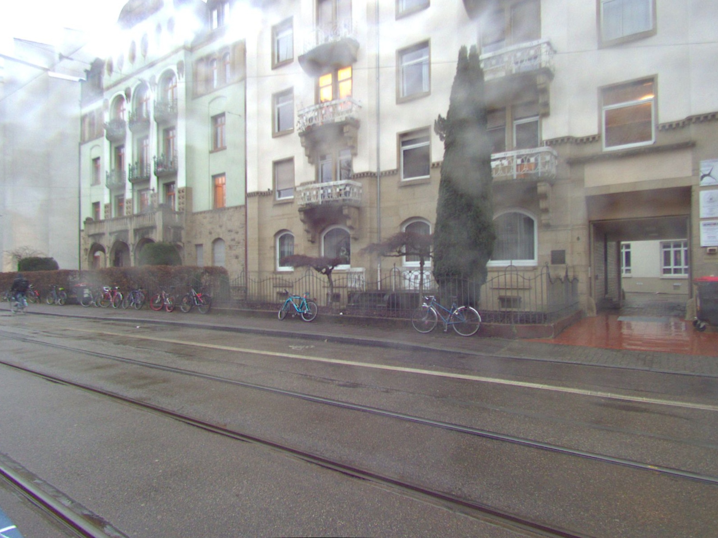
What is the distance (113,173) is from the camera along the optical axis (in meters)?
30.3

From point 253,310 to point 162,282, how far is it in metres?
6.22

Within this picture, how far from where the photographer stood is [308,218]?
68.0 ft

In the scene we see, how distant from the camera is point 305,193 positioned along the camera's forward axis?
20358 millimetres

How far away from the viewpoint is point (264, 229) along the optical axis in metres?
23.5

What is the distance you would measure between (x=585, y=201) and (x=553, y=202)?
91cm

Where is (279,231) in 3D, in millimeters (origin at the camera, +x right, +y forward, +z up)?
(-4132, 22964, 1907)

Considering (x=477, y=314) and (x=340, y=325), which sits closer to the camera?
(x=477, y=314)

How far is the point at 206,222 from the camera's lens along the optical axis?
85.6 ft

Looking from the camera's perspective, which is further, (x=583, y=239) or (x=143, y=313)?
(x=143, y=313)

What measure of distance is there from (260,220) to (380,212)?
7.26m

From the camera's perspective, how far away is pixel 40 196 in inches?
1739

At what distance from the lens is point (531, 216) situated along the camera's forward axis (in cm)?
1610

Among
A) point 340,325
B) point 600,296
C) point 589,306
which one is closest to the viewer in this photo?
point 340,325

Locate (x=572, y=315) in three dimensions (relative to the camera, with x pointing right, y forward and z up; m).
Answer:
(6.09, 13.36, -1.30)

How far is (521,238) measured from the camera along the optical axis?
54.8 feet

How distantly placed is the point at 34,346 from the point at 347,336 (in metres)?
7.20

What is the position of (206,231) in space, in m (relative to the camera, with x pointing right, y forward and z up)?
(-9.11, 26.00, 2.19)

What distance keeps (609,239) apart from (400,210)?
391 inches

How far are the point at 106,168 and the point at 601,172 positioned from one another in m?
31.7

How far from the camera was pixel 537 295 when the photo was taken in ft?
51.8

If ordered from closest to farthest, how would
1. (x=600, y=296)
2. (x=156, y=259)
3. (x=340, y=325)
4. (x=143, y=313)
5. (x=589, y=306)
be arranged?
(x=340, y=325) → (x=589, y=306) → (x=600, y=296) → (x=143, y=313) → (x=156, y=259)

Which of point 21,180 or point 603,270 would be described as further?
point 21,180
